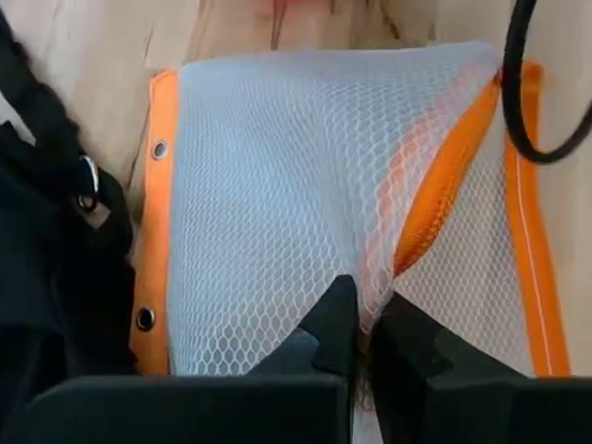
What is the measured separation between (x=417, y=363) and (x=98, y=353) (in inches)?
6.55

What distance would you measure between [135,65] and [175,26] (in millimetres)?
43

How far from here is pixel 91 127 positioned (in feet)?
1.02

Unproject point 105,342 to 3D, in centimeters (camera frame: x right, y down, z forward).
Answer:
(-8.8, 5.6, 19.0)

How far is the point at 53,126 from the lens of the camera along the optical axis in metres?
0.30

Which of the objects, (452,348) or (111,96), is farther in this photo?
(111,96)

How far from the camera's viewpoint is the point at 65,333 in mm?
181

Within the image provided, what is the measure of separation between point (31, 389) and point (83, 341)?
0.03 m

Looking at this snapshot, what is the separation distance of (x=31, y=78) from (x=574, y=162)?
38.2 centimetres

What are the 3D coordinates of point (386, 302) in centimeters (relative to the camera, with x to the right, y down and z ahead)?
(2.0, 1.7, 8.5)

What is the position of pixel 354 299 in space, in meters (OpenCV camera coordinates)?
(0.013, 0.017, 0.088)

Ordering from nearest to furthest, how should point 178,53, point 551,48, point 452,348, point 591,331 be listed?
1. point 452,348
2. point 591,331
3. point 551,48
4. point 178,53

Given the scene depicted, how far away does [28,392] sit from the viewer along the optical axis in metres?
0.18

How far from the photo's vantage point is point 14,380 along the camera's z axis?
19.9 centimetres

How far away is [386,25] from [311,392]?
284 mm

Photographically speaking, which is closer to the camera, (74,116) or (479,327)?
(479,327)

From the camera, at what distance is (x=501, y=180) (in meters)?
0.23

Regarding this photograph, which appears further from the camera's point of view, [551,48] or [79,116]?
[79,116]

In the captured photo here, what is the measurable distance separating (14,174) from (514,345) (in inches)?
12.14

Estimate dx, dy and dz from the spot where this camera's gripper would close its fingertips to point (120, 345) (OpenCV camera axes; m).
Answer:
(-0.101, 0.039, 0.085)

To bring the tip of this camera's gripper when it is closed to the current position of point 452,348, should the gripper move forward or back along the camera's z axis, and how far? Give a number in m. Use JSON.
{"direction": "back", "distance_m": 0.044}

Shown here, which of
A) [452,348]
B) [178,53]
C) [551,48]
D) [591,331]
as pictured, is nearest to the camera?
[452,348]

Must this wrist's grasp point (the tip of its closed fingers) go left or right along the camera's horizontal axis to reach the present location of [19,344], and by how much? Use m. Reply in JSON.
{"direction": "left", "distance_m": 0.145}

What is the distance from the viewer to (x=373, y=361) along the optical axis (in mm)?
85

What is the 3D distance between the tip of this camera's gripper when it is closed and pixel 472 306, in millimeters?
136

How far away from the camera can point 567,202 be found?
21.4 centimetres

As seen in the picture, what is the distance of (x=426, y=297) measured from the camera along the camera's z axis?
0.724 ft
